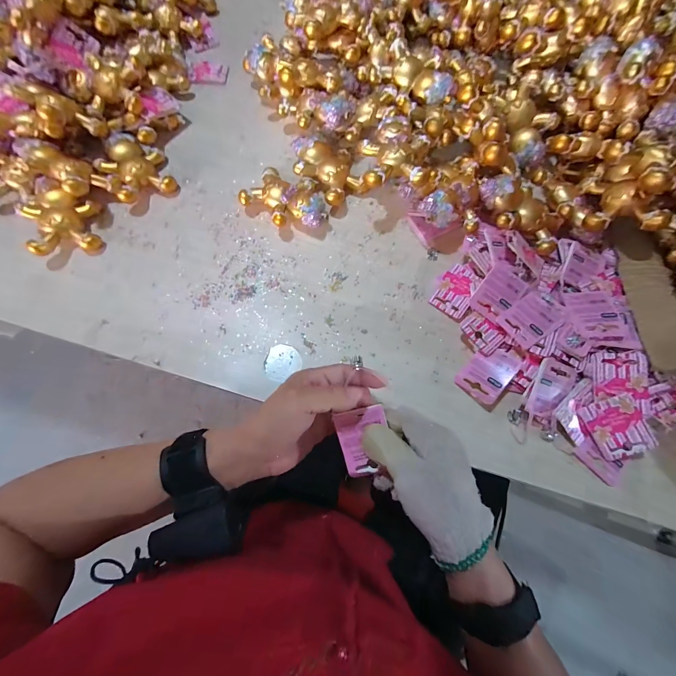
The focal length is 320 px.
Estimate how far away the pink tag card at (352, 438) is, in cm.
29.1
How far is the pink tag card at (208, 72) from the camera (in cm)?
51.3
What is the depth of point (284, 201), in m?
0.403
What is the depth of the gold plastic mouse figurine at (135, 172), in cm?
43.5
